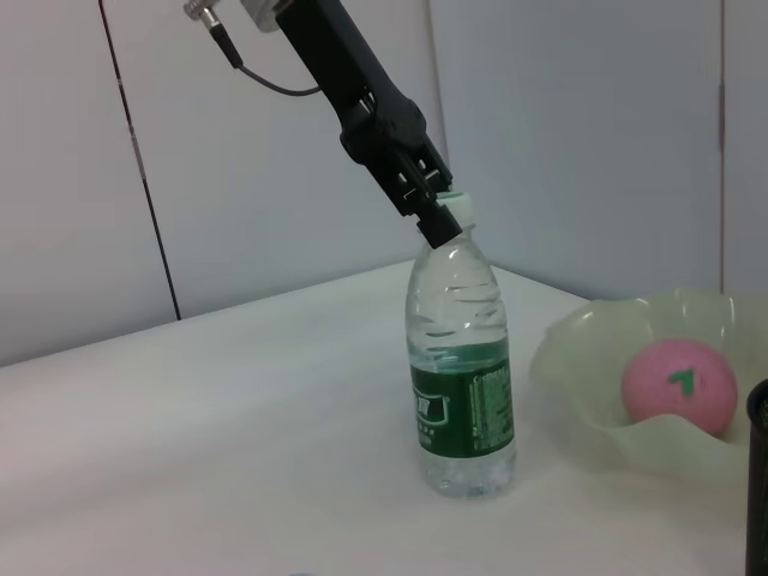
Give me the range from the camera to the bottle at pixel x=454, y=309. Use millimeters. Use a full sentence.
Along the camera's viewing axis, the bottle at pixel x=454, y=309 is 398 mm out.

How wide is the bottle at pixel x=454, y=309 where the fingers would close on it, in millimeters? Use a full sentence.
To grasp the bottle at pixel x=454, y=309, the gripper must open about 56 mm.

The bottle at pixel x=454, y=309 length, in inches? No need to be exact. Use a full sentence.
At its longest, the bottle at pixel x=454, y=309 measures roughly 7 in.

